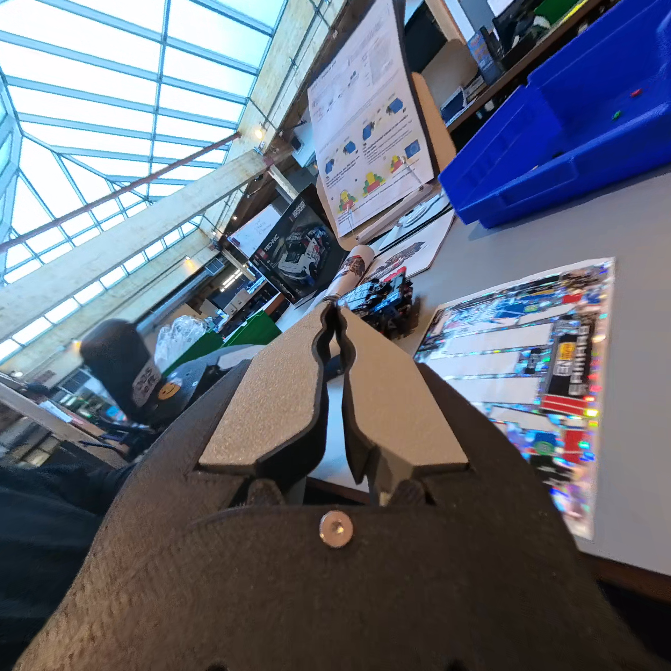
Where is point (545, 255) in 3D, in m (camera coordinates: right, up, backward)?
(0.202, 0.077, -0.272)

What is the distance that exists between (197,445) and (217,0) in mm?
7986

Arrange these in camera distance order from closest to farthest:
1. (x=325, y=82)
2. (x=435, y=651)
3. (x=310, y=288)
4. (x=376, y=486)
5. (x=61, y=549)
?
(x=435, y=651), (x=376, y=486), (x=61, y=549), (x=325, y=82), (x=310, y=288)

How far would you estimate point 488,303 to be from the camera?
0.918ft

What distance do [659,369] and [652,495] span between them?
0.066 m

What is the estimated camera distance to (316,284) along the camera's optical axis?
3.456ft

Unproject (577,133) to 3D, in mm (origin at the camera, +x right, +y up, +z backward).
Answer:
(354, 296, -412)

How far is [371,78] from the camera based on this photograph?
61.9 cm

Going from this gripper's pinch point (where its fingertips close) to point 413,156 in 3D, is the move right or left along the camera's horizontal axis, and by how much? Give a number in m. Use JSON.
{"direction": "right", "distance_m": 0.163}

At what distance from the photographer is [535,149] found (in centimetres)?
44.5

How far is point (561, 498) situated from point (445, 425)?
0.372 feet

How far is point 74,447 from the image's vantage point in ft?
14.299

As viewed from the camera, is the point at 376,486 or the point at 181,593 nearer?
the point at 181,593

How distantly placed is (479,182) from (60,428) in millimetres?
5859

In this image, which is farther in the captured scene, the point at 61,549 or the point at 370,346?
the point at 61,549

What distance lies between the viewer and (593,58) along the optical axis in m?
0.394

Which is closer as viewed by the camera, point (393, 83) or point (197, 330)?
point (393, 83)

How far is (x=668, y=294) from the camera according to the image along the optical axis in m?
0.167

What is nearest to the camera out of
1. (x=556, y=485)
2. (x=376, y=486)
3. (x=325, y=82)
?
(x=376, y=486)

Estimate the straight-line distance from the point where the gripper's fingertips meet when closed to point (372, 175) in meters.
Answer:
0.625

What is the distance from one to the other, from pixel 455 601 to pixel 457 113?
204.7 cm

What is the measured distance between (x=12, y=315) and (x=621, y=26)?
6402 mm

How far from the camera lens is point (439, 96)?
1516 mm

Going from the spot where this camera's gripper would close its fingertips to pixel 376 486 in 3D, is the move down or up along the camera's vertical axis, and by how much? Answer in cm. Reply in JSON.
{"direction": "down", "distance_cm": 5.4}

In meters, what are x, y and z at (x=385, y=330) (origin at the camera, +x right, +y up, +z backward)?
(0.068, 0.006, -0.382)

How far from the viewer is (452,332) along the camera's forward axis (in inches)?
11.32

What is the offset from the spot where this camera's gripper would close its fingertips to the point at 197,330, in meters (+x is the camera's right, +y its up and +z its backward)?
(-0.538, 0.007, -0.944)
